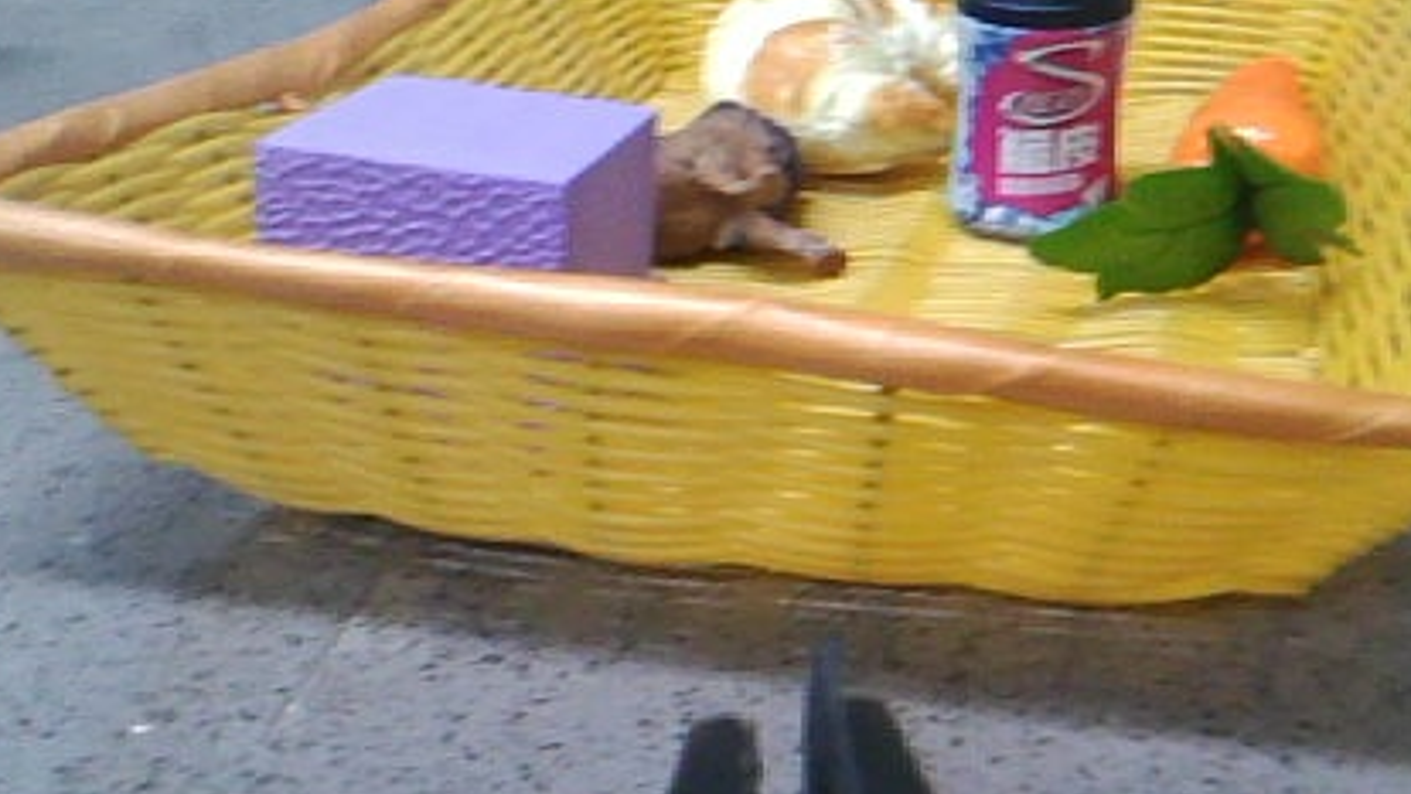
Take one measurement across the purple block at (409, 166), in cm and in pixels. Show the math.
Physical size: about 7.8 cm
Endpoints: (257, 154), (651, 187)
Size in the image = sqrt((651 - 257)^2 + (187 - 154)^2) = 395 px
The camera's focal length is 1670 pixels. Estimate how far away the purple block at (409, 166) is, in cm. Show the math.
Distance from the camera = focal length * physical size / size in the image = 1670 * 7.8 / 395 = 33.0 cm
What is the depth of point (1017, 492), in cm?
25.8
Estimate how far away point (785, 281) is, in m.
0.435
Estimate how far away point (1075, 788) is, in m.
0.259
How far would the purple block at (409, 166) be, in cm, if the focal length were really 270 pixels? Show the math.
Distance from the camera = focal length * physical size / size in the image = 270 * 7.8 / 395 = 5.3 cm
